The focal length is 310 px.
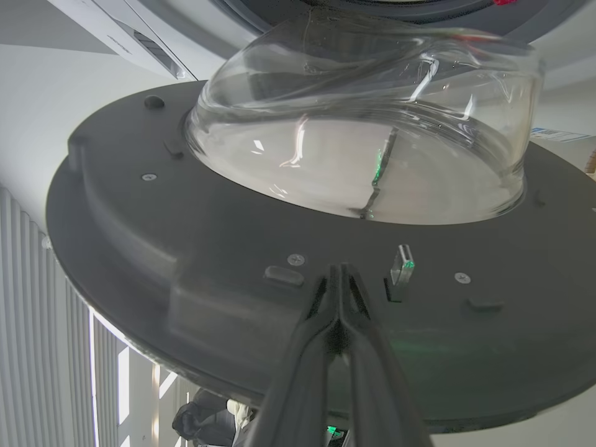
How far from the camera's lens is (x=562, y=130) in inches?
17.33

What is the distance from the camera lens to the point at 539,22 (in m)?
0.256

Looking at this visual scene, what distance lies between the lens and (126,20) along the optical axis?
1.087 ft

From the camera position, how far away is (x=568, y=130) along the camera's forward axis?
1.408 ft

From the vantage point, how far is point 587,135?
1.436ft

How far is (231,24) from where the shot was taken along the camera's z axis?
1.058 feet
